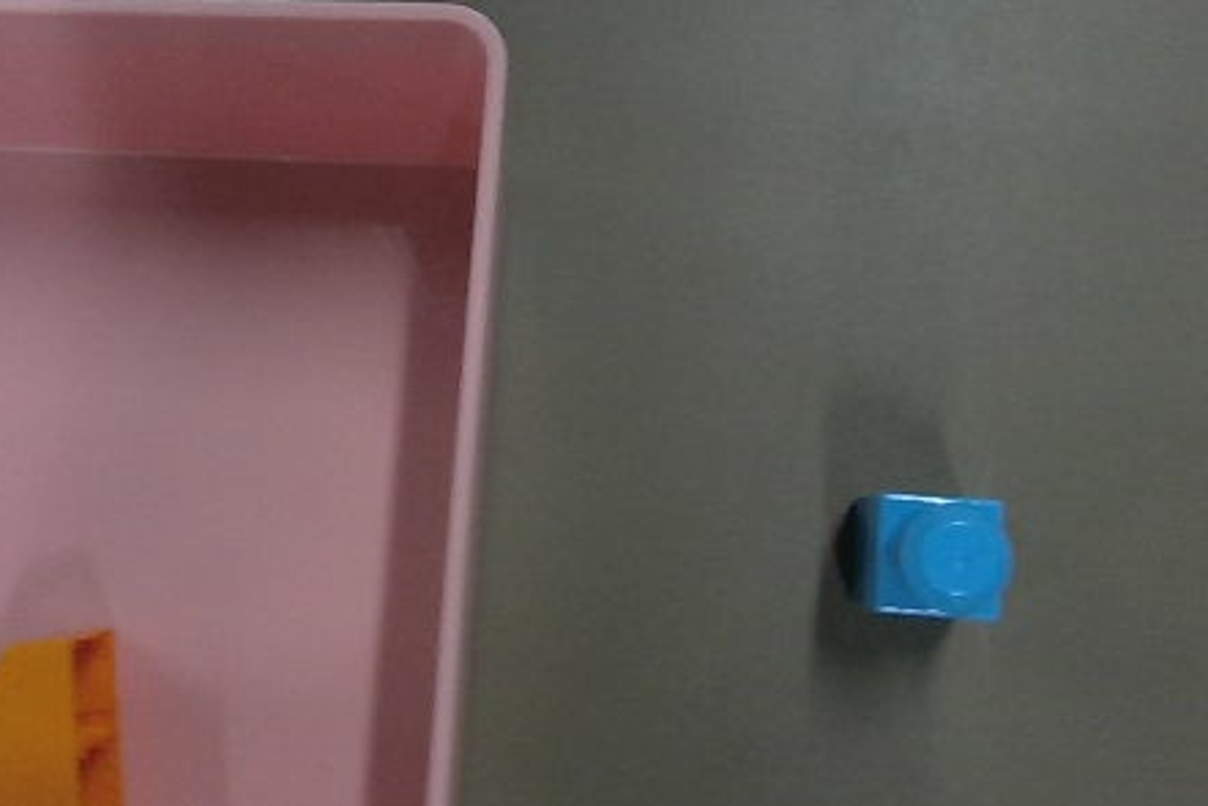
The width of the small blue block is 29 mm.
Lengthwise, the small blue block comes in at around 43 mm.
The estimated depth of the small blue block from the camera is 311 mm.
